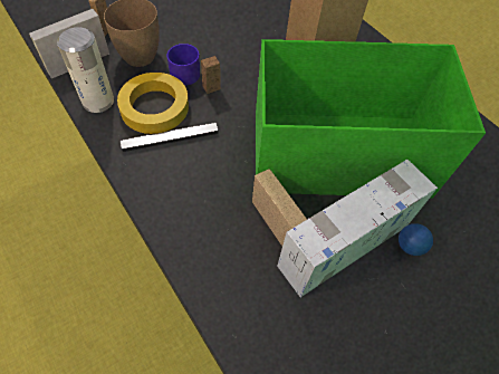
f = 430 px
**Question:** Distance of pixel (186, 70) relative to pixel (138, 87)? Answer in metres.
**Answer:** Approximately 0.086 m.

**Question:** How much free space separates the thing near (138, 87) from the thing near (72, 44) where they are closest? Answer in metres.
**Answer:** Approximately 0.012 m.

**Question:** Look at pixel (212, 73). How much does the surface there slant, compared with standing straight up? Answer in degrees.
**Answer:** Approximately 0°.

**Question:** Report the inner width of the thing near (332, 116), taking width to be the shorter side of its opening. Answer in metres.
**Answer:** Approximately 0.148 m.

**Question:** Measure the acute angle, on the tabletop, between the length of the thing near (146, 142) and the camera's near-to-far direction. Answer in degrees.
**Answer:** Approximately 70°.

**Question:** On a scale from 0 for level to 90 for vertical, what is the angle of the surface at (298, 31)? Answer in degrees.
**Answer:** Approximately 90°.

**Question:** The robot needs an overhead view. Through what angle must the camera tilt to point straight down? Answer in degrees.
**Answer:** Approximately 32°.

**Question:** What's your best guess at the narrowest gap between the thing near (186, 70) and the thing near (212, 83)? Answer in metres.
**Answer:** Approximately 0.016 m.

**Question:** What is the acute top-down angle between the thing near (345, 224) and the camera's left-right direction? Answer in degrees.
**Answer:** Approximately 34°.

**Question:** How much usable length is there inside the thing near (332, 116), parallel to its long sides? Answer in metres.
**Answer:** Approximately 0.256 m.

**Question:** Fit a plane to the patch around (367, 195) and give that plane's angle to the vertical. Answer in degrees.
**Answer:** Approximately 90°.

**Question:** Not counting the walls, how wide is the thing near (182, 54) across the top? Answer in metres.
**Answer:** Approximately 0.051 m.

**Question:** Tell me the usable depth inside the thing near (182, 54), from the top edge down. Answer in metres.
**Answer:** Approximately 0.043 m.

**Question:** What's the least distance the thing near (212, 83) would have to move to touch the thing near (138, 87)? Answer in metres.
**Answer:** Approximately 0.035 m.

